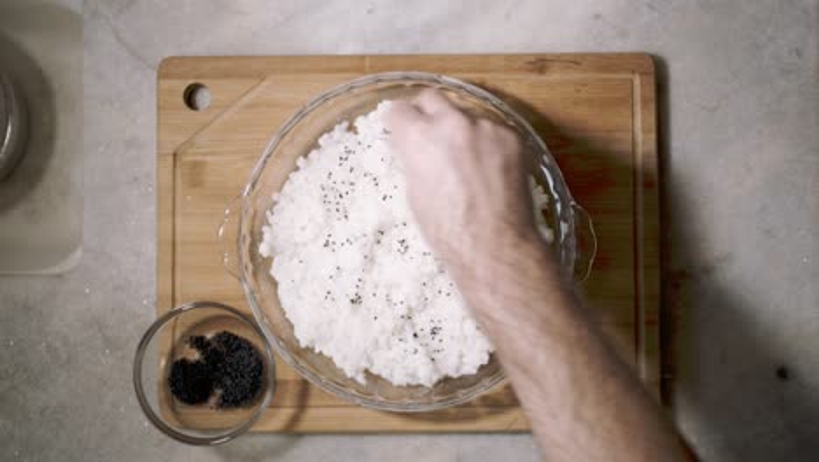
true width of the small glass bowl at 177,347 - 105 mm.
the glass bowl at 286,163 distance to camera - 805 mm.
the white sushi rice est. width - 196 mm.
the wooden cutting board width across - 373 mm.
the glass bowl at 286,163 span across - 247 mm.
